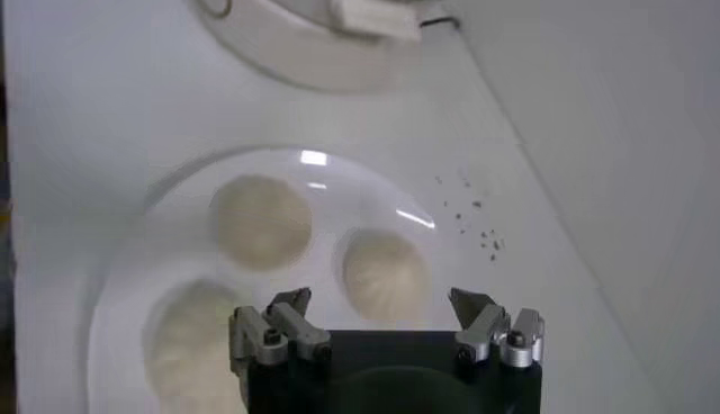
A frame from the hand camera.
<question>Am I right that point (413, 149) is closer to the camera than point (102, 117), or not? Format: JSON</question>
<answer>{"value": false}</answer>
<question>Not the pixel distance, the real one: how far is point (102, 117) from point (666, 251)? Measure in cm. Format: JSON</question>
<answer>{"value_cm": 61.7}</answer>
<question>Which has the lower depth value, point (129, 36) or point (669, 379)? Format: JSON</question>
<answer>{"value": "point (129, 36)"}</answer>
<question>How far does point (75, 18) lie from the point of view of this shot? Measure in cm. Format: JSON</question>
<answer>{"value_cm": 34.9}</answer>
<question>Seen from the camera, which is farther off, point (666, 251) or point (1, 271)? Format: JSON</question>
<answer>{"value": "point (666, 251)"}</answer>
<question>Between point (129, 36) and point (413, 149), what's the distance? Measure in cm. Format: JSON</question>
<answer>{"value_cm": 32.9}</answer>
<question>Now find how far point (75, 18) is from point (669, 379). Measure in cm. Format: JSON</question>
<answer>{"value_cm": 77.2}</answer>
